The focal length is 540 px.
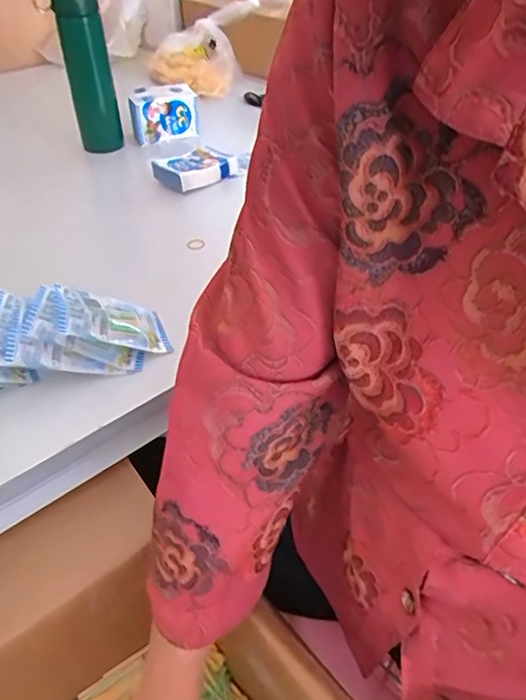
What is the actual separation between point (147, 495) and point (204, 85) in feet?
3.438

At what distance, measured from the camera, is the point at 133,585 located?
464mm

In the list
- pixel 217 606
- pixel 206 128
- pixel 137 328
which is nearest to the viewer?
pixel 217 606

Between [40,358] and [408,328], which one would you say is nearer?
[408,328]

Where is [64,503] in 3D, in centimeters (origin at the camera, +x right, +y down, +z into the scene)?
(-16.2, 12.6, 44.4)

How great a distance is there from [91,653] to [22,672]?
65mm

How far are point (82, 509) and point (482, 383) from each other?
345 mm

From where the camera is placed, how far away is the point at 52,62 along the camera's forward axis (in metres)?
2.067

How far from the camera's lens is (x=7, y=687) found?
414 millimetres

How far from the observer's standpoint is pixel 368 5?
0.620ft

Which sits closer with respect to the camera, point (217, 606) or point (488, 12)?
point (488, 12)

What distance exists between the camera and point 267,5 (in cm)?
128.3

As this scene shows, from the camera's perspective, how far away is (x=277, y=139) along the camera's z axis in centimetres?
24.0

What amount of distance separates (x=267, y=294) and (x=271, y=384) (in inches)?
1.99

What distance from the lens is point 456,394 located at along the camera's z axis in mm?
247

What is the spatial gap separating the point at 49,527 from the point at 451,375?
34.5 centimetres

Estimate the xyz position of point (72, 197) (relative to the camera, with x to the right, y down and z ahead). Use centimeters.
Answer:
(-45.4, -36.7, 127.7)

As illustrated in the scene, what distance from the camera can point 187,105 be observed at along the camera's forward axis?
0.945 meters

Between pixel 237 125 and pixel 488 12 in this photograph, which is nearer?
pixel 488 12

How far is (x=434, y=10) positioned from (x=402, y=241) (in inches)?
3.43

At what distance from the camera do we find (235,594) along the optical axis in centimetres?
36.3

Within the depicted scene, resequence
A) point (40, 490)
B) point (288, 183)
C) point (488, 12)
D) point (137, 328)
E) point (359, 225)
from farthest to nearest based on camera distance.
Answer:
point (137, 328)
point (40, 490)
point (288, 183)
point (359, 225)
point (488, 12)

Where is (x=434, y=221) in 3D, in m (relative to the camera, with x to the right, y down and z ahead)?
(0.074, -0.056, 0.230)
